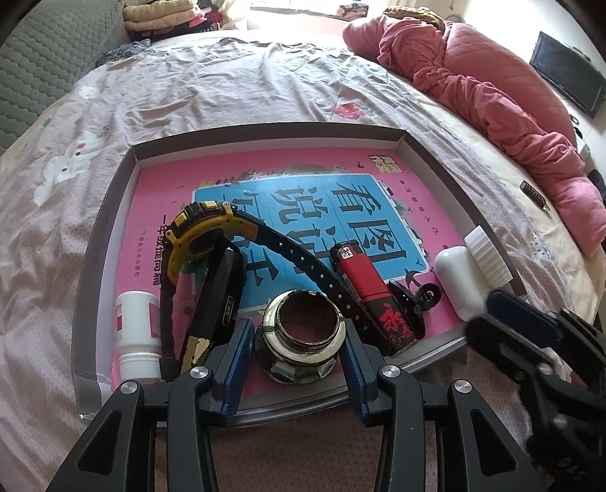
Prompt: dist pixel column 122, row 136 to pixel column 372, row 174? Answer in cm.
Response: 31.3 centimeters

Prompt: Which has the larger depth value, pixel column 421, row 334 or pixel column 285, row 60?
Response: pixel column 285, row 60

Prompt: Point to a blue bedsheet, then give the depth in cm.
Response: not in frame

Prompt: Say which is nearer to the lens: the red lighter or pixel column 386, row 80.
Response: the red lighter

Prompt: How far are the shallow grey tray at column 103, row 244 and pixel column 241, row 128 from each other? Answer in cm.
Response: 16.0 centimeters

